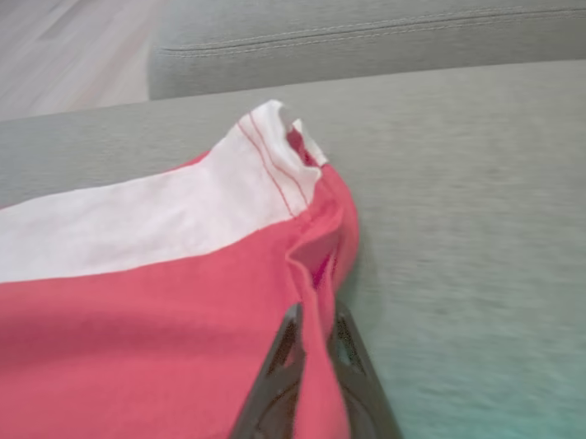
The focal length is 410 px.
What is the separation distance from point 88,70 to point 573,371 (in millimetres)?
1403

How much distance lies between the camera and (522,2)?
0.29 meters

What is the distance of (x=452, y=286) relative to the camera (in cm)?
10.5

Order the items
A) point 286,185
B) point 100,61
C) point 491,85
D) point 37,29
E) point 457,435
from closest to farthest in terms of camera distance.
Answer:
point 457,435
point 286,185
point 491,85
point 100,61
point 37,29

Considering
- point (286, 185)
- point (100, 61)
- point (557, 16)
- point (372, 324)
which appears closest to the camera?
point (372, 324)

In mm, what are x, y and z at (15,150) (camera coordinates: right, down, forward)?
(-143, -35, 221)

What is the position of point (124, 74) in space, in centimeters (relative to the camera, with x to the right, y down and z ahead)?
(-45.1, -38.3, 117.3)

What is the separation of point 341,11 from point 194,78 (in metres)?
0.13

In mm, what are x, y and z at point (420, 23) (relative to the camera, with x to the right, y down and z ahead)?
(93, -142, 314)

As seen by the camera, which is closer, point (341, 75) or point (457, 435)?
point (457, 435)

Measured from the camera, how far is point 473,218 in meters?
0.12

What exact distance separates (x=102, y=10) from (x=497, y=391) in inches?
71.13

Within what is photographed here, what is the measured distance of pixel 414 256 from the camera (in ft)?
0.38

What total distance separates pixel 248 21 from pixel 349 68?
9.3 cm

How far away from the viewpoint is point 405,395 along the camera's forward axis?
8.7 centimetres

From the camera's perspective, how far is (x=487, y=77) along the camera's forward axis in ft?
0.58

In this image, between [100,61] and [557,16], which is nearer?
[557,16]

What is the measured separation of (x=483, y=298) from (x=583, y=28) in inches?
11.06

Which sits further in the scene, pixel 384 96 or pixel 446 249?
pixel 384 96

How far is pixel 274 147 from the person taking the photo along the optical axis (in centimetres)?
15.5

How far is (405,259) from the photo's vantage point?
11.4cm

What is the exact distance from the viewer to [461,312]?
9.9 centimetres

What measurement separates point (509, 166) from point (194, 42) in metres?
0.31
